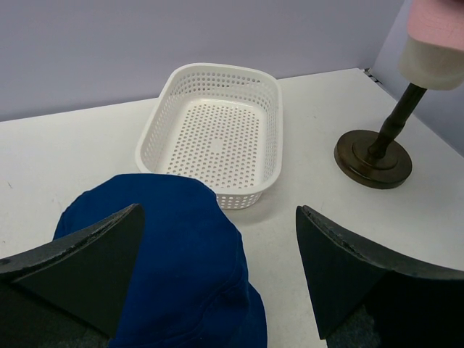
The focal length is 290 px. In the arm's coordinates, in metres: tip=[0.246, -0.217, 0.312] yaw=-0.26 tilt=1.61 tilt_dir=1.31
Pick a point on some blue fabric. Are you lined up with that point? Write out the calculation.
Blue fabric: at (192, 297)
Where the gripper would land if lowered straight down: (215, 266)
Error right in the picture ≈ -0.014 m
Error up in the picture ≈ -0.021 m
Picture right, in the arm's axes = (cos(yaw), sin(yaw)) = (cos(-0.26), sin(-0.26)) = (0.966, -0.257)
Picture up, in the arm's axes = (-sin(yaw), cos(yaw)) = (0.257, 0.966)
Move = error right × picture right + error up × picture up = -0.014 × (0.966, -0.257) + (-0.021) × (0.257, 0.966) = (-0.019, -0.017) m
New position = tip + move = (0.246, -0.217) + (-0.019, -0.017) = (0.227, -0.234) m
Distance to move = √((-0.019)² + (-0.017)²) = 0.025 m
Lined up (within 0.02 m)? 0.025 ≥ 0.02, so no
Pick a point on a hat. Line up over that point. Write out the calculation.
Hat: at (436, 23)
Where the gripper would land if lowered straight down: (215, 266)
Error right in the picture ≈ 0.220 m
Error up in the picture ≈ 0.239 m
Picture right, in the arm's axes = (cos(yaw), sin(yaw)) = (cos(-0.26), sin(-0.26)) = (0.966, -0.257)
Picture up, in the arm's axes = (-sin(yaw), cos(yaw)) = (0.257, 0.966)
Move = error right × picture right + error up × picture up = 0.220 × (0.966, -0.257) + 0.239 × (0.257, 0.966) = (0.274, 0.174) m
New position = tip + move = (0.246, -0.217) + (0.274, 0.174) = (0.520, -0.043) m
Distance to move = √(0.274² + 0.174²) = 0.325 m
Already lined up (within 0.02 m)? 0.325 ≥ 0.02, so no
